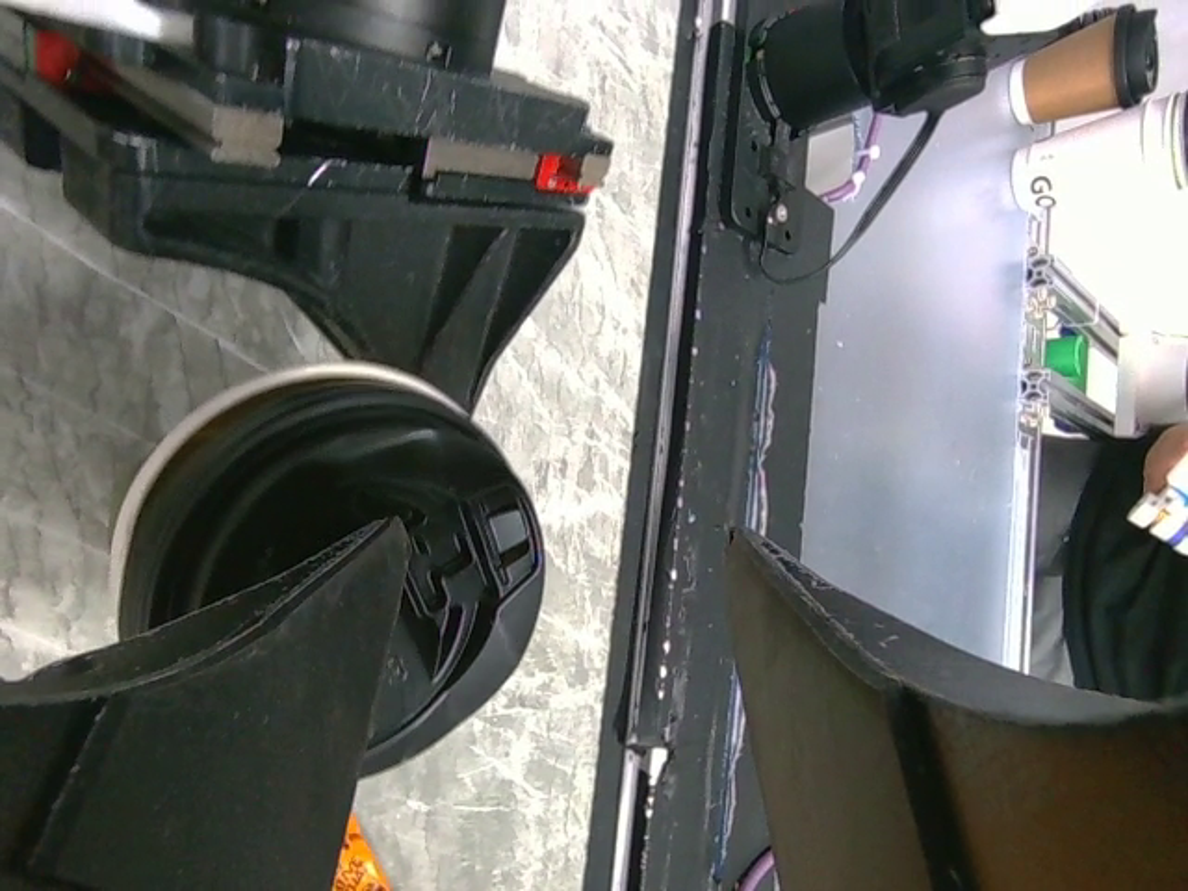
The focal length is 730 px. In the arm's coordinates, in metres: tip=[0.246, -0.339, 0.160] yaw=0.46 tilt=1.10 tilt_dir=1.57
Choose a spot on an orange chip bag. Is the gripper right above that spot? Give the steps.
Orange chip bag: pixel (361, 854)
Going straight down, the gripper lands at: (512, 531)
Error right in the picture ≈ 0.018 m (measured in the arm's xy plane; from this camera angle, the point appears left of the landing spot)
Error up in the picture ≈ -0.126 m
Picture right, in the arm's axes = (cos(yaw), sin(yaw)) = (cos(0.46), sin(0.46)) = (0.896, 0.444)
Picture up, in the arm's axes = (-sin(yaw), cos(yaw)) = (-0.444, 0.896)
Move = error right × picture right + error up × picture up = 0.018 × (0.896, 0.444) + (-0.126) × (-0.444, 0.896) = (0.072, -0.105) m
New position = tip + move = (0.246, -0.339) + (0.072, -0.105) = (0.318, -0.444) m
Length of the move = √(0.072² + (-0.105)²) = 0.127 m
Lined up (within 0.02 m)? 0.127 ≥ 0.02, so no
